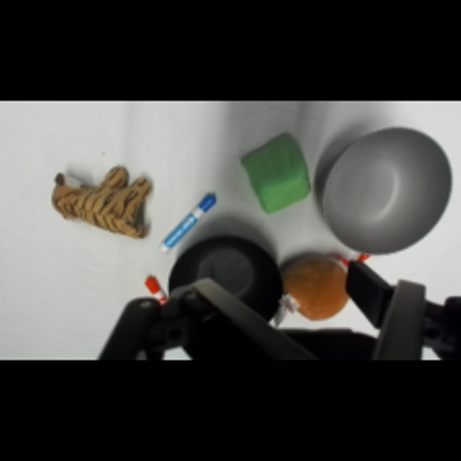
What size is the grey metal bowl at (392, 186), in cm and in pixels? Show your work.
Real size ≈ 16.4 cm
Edges: (347, 150), (428, 232)
Apparent size = sqrt((428 - 347)^2 + (232 - 150)^2) = 115 px
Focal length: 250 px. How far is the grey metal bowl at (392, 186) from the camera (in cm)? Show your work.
Distance = focal length * real size / apparent size = 250 * 16.4 / 115 = 35.7 cm
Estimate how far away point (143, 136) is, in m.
0.38
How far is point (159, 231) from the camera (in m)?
0.42
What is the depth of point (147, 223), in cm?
41.1
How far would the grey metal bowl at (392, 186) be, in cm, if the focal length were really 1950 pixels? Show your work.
Distance = focal length * real size / apparent size = 1950 * 16.4 / 115 = 278.1 cm
